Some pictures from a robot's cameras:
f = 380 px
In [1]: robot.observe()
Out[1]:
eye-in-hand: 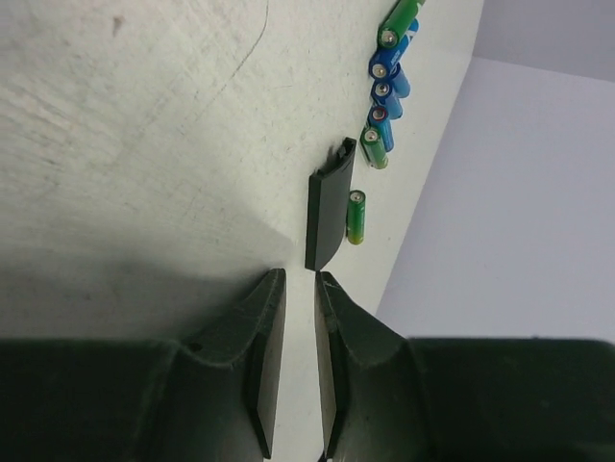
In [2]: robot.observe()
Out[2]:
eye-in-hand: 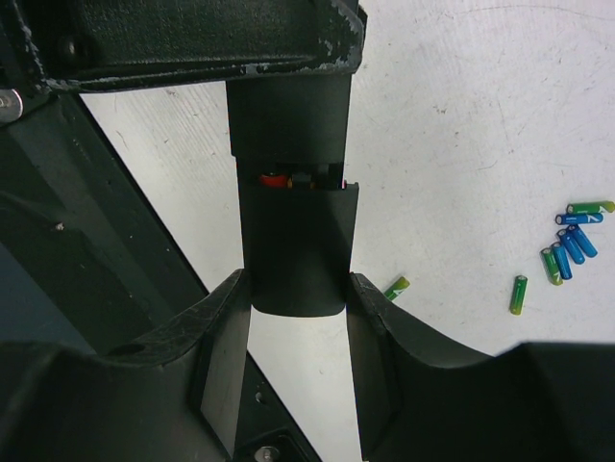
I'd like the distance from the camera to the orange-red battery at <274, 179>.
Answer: 0.125 meters
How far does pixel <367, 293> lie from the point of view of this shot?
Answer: 0.114 meters
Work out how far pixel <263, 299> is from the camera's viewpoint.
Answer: 0.149 meters
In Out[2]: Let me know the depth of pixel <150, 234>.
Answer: 0.348 meters
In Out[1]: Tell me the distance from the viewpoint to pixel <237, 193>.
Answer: 0.105 meters
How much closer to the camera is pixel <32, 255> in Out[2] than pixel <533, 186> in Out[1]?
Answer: 0.268 meters
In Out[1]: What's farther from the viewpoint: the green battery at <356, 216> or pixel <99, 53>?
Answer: the green battery at <356, 216>
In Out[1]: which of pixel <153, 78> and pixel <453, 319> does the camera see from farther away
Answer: pixel <453, 319>
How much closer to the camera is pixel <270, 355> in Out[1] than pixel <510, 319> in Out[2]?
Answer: 0.320 meters
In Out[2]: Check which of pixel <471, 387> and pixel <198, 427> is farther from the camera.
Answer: pixel <198, 427>
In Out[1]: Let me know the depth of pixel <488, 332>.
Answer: 0.582 meters
